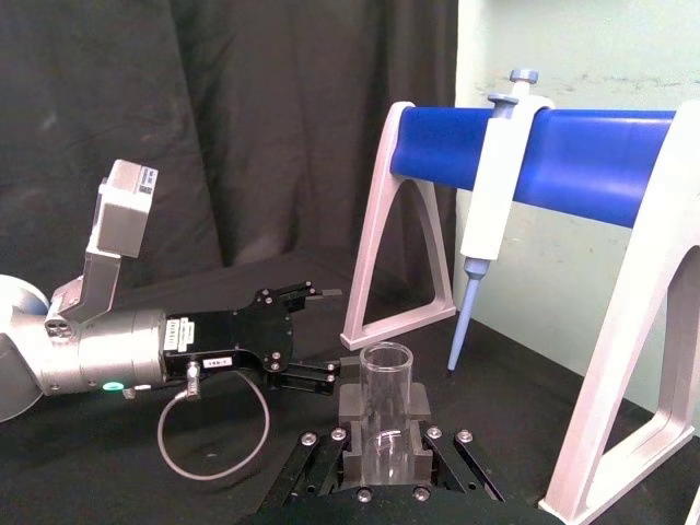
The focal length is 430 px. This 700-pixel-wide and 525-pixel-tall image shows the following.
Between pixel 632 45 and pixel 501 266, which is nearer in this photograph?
pixel 632 45

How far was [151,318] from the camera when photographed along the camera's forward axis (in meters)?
0.33

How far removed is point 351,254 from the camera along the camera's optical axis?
32.92 inches

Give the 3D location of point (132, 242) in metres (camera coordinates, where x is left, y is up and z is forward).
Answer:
(0.123, 0.012, 0.244)

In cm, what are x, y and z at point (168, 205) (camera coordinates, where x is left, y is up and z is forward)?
(29.4, 9.5, 70.1)

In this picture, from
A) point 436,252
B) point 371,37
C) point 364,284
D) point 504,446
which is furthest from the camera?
point 371,37

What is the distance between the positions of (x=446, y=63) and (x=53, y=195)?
70.6cm

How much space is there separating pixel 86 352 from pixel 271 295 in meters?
0.15

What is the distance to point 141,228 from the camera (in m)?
0.24

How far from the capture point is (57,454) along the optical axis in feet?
1.27

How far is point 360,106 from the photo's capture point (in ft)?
2.63

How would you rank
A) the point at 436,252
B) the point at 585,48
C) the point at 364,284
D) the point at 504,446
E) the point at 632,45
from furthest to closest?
the point at 585,48, the point at 632,45, the point at 436,252, the point at 364,284, the point at 504,446

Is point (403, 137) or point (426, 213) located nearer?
point (403, 137)

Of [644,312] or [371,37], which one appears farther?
[371,37]

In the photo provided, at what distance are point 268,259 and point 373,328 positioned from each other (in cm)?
33.1

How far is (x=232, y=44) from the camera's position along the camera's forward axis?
0.68 metres

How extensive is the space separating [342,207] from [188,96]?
0.34 m

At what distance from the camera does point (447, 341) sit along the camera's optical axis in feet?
1.78

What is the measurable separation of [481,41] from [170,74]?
0.56 meters

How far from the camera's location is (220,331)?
34.0 cm

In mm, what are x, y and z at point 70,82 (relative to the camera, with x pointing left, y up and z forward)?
(378, 245, 578)

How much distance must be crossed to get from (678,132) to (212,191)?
0.66 m

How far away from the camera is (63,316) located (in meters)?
0.28
